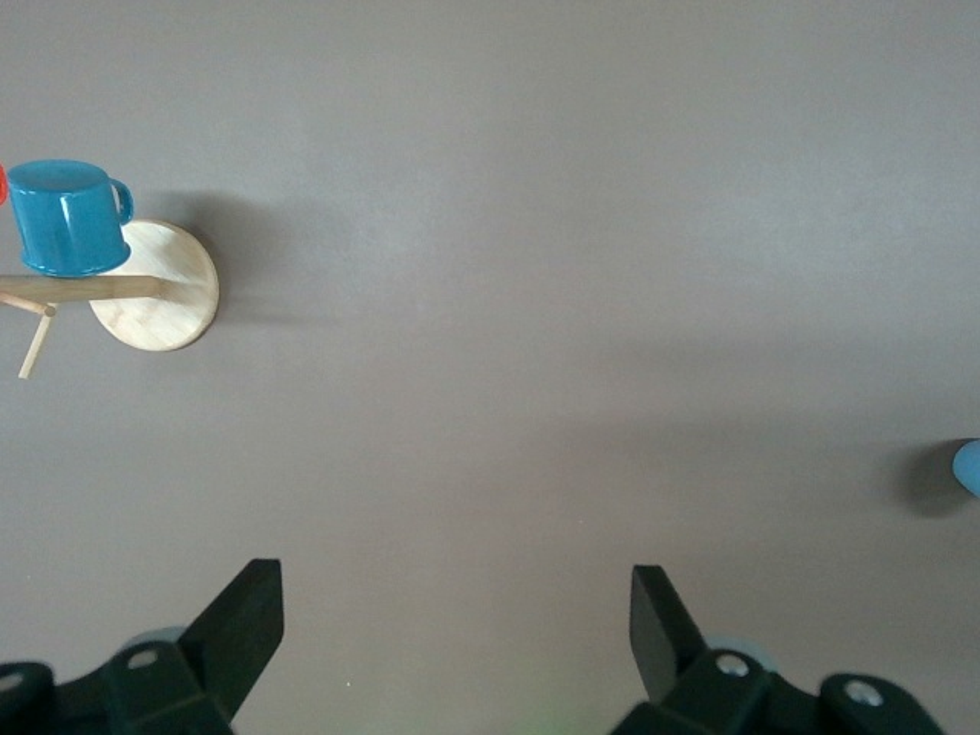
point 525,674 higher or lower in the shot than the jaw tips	lower
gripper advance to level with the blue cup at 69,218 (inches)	11.4
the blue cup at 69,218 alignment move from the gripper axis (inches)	12.1 to the left / 6.1 up
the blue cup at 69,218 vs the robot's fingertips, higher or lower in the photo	higher
